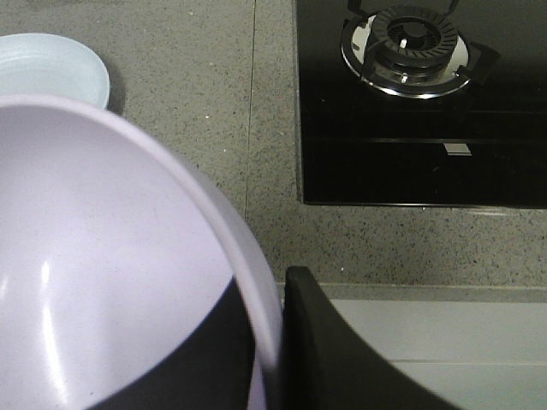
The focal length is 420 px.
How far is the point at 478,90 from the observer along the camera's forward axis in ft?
1.768

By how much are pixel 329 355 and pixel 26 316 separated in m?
0.138

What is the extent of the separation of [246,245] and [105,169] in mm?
72

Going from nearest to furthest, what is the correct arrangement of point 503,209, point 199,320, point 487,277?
point 199,320
point 487,277
point 503,209

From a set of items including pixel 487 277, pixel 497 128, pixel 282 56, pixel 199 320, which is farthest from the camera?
pixel 282 56

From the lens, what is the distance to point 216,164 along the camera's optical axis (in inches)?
18.61

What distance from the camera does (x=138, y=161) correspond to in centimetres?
14.1

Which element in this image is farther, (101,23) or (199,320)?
(101,23)

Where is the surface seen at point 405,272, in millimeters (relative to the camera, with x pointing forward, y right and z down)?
(413, 127, 65)

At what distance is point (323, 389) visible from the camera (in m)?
0.064

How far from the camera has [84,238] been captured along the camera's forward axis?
165 millimetres

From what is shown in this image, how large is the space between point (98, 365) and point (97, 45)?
521mm

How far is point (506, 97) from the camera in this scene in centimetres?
53.6

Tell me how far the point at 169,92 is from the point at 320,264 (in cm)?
28.9

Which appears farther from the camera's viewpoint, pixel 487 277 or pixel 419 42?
pixel 419 42

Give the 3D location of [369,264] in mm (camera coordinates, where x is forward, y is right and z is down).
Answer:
(415, 93, 58)

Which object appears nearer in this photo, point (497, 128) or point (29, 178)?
point (29, 178)

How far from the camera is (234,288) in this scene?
0.103 m

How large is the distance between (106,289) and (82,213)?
3.1 centimetres

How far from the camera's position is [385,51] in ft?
1.754

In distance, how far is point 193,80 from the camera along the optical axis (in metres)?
0.541

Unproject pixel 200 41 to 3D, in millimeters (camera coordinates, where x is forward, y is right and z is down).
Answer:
(583, -100, -226)

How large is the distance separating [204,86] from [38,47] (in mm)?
218
